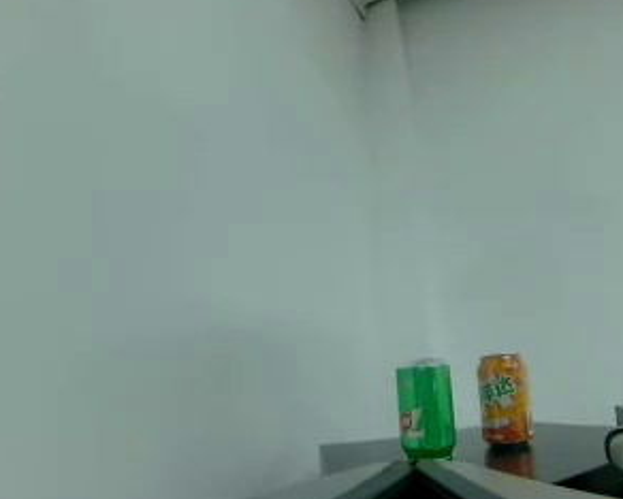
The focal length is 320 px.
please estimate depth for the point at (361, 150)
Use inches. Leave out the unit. 38.5
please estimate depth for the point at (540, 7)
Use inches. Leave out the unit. 35.2
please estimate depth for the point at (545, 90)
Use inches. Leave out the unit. 30.8
